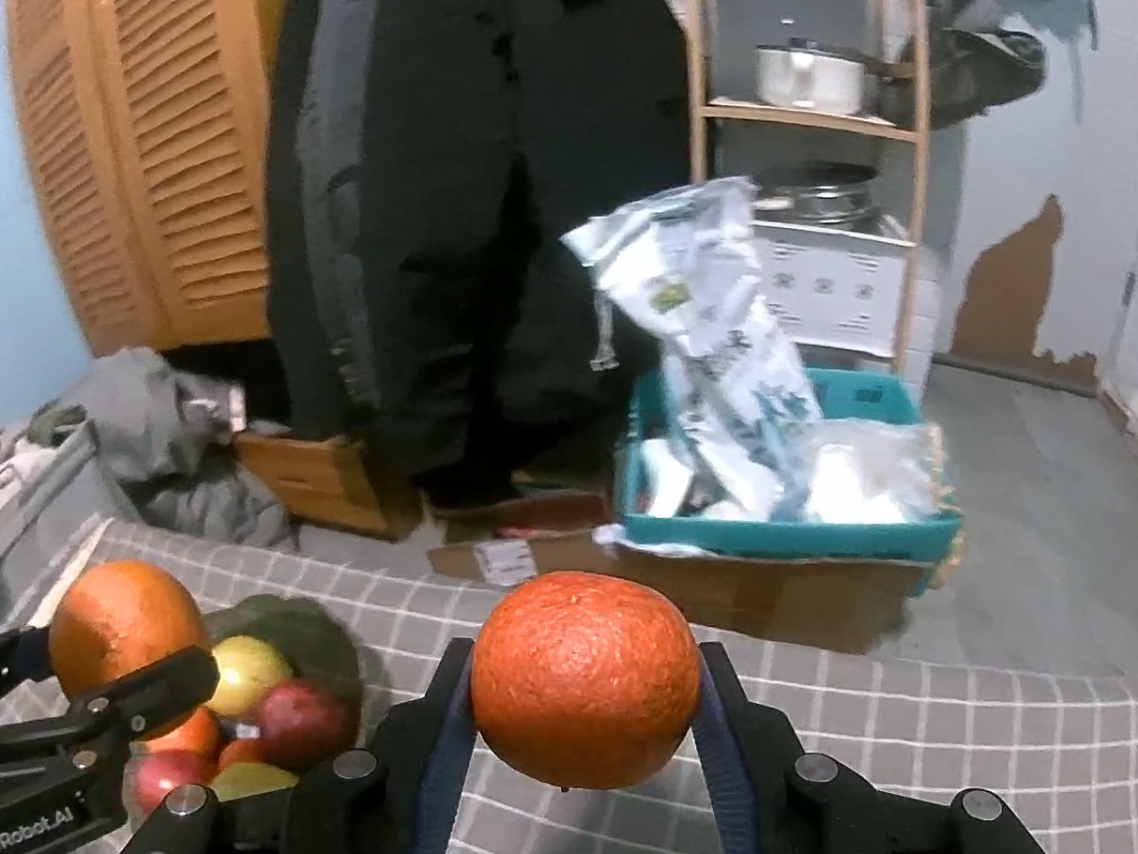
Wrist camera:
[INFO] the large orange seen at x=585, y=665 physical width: 4.0 centimetres
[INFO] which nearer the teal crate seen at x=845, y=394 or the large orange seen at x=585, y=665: The large orange
